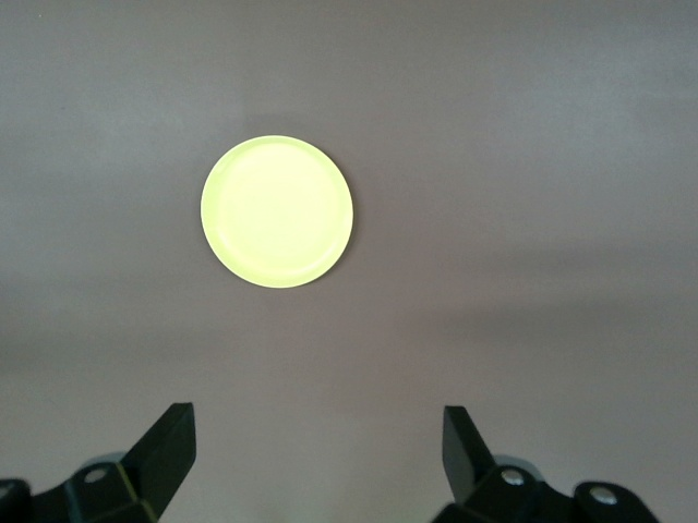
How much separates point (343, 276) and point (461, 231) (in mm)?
159

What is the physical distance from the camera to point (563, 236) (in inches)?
20.69

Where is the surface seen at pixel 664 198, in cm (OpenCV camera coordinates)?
(38.5, -7.9, 51.3)

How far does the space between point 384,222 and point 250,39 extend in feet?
0.869

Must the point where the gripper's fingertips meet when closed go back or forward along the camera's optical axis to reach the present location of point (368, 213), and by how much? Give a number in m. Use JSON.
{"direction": "forward", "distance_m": 0.360}

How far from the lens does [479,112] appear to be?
49.7 centimetres

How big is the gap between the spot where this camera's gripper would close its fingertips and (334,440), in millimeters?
465

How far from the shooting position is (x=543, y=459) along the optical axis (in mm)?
589

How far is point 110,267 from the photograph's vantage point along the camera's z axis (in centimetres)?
54.3

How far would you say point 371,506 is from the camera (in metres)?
0.609

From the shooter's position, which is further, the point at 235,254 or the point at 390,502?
the point at 390,502

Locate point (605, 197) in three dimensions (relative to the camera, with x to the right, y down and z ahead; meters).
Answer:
(0.312, -0.081, 0.514)

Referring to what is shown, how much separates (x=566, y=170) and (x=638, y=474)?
44.5cm

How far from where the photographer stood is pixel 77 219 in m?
0.531

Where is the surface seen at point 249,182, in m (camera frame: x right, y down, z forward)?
(-0.125, -0.098, 0.514)

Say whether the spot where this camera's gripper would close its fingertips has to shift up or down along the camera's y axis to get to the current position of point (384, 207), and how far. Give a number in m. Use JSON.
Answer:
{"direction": "up", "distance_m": 0.128}

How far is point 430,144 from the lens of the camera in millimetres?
505

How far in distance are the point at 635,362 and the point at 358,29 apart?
551 millimetres

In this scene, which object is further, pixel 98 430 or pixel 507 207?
pixel 98 430

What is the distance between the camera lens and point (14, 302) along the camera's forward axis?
1.819ft

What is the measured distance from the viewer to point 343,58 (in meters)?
0.487

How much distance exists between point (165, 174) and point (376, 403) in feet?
1.328

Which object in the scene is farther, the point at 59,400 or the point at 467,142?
the point at 59,400

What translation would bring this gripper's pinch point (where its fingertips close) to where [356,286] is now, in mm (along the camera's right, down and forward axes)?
(16, -30, 379)

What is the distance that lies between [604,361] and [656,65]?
0.367m
